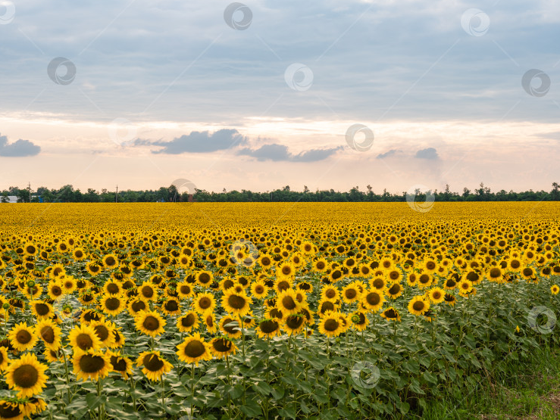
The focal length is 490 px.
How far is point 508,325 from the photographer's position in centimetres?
926

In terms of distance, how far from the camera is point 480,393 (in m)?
7.69

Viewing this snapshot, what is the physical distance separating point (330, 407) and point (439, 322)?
2627 millimetres

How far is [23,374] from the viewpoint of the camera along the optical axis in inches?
168

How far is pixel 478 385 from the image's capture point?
25.7 feet

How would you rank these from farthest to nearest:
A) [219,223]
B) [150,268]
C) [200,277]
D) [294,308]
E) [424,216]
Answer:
[424,216] > [219,223] > [150,268] > [200,277] > [294,308]

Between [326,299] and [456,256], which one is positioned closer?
[326,299]

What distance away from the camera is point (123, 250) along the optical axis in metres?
13.8

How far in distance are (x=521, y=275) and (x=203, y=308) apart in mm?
8034

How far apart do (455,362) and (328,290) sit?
2.31m

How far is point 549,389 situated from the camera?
7792mm

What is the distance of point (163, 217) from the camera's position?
46.1 meters

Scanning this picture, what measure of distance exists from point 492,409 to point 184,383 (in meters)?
4.58

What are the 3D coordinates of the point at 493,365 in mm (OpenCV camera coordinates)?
(3716, 2715, 8449)

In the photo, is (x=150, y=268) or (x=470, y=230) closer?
(x=150, y=268)

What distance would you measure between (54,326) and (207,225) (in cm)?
2873

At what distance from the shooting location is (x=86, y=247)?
574 inches

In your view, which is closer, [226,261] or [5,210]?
[226,261]

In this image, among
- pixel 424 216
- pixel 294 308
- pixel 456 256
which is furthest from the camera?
pixel 424 216

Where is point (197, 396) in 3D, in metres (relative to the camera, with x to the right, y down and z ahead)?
(-0.87, 1.96, 5.15)

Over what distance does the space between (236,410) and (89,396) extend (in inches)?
66.6

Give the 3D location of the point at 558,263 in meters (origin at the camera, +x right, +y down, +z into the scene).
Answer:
(6.71, 1.30, 11.65)

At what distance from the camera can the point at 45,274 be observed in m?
10.3
